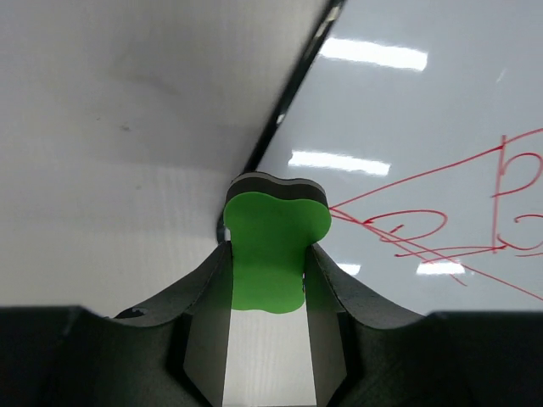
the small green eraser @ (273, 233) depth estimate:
5 inches
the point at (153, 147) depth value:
7 inches
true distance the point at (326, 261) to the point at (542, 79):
6 inches
